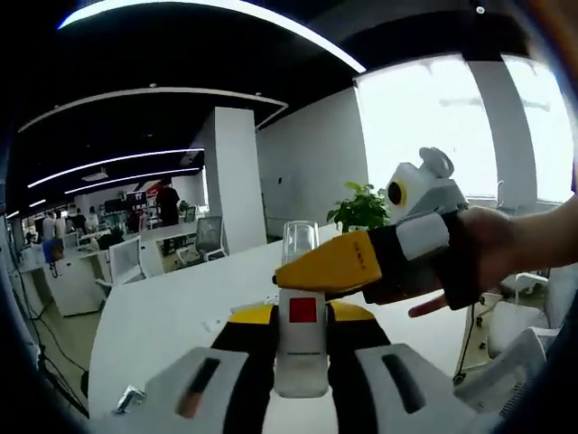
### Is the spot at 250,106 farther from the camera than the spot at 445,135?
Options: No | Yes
Yes

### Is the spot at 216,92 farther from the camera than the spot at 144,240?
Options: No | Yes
Yes

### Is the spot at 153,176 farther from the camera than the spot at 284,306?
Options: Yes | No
Yes

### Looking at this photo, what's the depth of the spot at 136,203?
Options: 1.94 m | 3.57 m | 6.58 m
3.57 m

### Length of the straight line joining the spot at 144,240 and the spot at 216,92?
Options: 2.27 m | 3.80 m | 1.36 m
2.27 m

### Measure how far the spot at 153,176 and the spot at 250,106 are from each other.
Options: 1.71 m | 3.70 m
3.70 m

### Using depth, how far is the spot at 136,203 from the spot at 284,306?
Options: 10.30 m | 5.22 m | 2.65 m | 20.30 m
5.22 m

